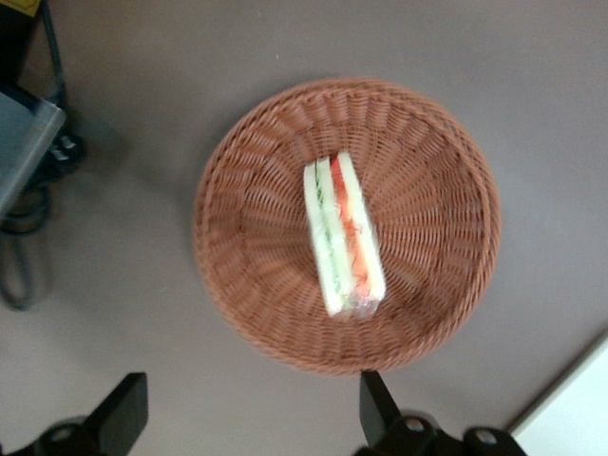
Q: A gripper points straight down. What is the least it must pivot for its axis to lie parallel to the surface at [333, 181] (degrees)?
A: ~46 deg
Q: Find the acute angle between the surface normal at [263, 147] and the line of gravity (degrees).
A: ~47 deg
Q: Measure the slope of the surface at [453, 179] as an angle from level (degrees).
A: ~45 deg
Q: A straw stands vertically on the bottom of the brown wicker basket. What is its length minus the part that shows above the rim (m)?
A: ~0.037m
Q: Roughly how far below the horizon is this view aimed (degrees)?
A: ~78 deg
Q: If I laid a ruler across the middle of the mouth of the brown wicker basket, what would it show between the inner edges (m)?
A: ~0.273m
